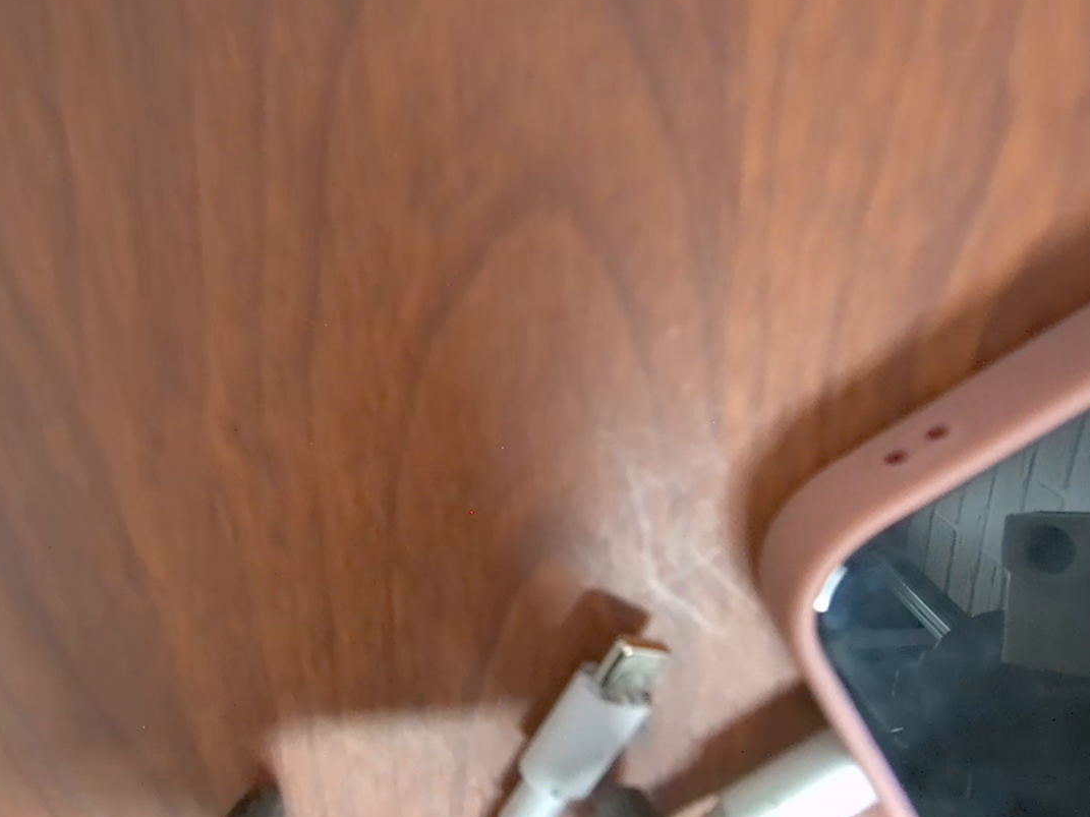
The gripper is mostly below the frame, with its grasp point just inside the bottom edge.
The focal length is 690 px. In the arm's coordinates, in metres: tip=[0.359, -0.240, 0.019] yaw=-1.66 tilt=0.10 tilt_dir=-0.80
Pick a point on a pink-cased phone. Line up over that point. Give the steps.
Pink-cased phone: at (981, 422)
Where the gripper would land: (449, 794)
Gap right in the picture: about 0.057 m
Gap up in the picture: about 0.054 m
Picture right, in the arm's axes = (cos(yaw), sin(yaw)) = (cos(-1.66), sin(-1.66)) = (-0.089, -0.996)
Picture up, in the arm's axes = (-sin(yaw), cos(yaw)) = (0.996, -0.089)
Move = gap right * picture right + gap up * picture up = 0.057 * (-0.089, -0.996) + 0.054 * (0.996, -0.089) = (0.049, -0.062) m
Goal = tip + move = (0.359, -0.240) + (0.049, -0.062) = (0.408, -0.302) m
Length of the move = sqrt(0.049^2 + (-0.062)^2) = 0.079 m
Lined up before the move (within 0.02 m)? 0.079 >= 0.02, so no
